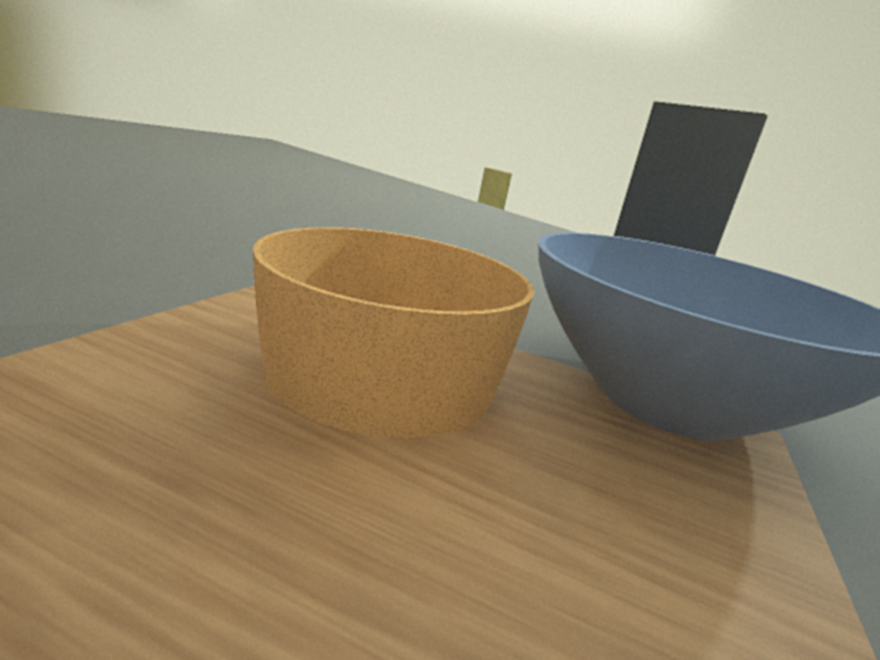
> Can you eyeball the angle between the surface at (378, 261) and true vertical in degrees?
6
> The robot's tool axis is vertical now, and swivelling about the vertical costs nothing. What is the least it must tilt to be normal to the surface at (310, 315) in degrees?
85
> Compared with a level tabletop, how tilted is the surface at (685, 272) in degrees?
64
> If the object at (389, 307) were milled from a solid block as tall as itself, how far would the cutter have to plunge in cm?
5.6
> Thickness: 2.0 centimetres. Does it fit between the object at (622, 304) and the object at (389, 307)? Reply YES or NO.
NO
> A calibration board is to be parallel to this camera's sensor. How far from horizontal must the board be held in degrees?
69
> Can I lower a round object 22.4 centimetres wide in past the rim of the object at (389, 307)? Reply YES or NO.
NO
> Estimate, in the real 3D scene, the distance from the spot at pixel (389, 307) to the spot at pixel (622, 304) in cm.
9.5
